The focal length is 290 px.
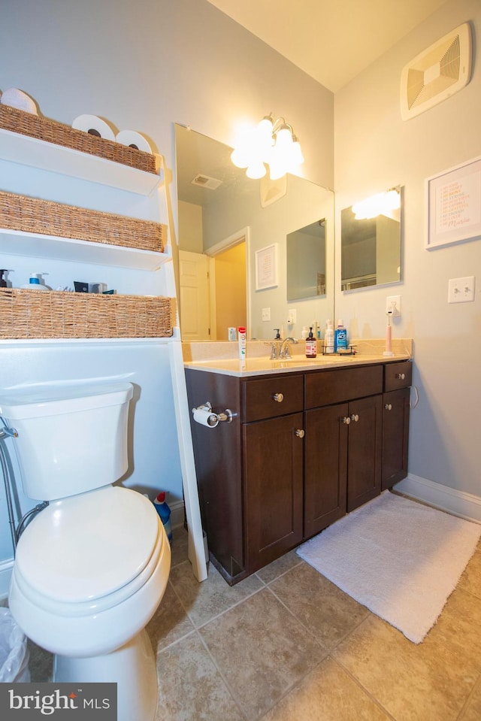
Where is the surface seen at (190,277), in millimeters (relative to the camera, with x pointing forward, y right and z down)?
(1485, -258, -426)

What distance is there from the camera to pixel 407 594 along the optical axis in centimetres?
109

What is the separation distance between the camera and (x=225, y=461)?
110 centimetres

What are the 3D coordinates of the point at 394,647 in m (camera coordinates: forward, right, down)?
(0.92, 0.49, 0.91)

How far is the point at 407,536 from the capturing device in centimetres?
140

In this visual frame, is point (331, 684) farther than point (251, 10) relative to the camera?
No

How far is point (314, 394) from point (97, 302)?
3.01 feet

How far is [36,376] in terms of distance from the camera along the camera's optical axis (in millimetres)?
1105

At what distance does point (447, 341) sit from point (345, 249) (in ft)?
2.98

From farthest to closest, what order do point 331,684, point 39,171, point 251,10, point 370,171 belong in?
point 370,171, point 251,10, point 39,171, point 331,684

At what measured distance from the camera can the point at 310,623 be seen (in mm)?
1001

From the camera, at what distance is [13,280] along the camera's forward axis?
1075 millimetres

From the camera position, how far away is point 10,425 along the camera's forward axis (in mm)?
956

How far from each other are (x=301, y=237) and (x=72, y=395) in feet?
5.45

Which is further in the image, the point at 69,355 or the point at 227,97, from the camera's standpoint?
the point at 227,97

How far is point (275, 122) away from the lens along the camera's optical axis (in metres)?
1.71

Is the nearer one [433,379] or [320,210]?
[433,379]

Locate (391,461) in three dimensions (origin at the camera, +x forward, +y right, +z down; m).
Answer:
(1.64, 0.86, 0.58)

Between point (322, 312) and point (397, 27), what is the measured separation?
1.60 meters

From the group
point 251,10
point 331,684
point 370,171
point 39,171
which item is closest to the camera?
point 331,684

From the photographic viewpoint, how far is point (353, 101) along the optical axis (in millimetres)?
1917

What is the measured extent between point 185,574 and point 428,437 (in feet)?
4.84

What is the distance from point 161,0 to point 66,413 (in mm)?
1881
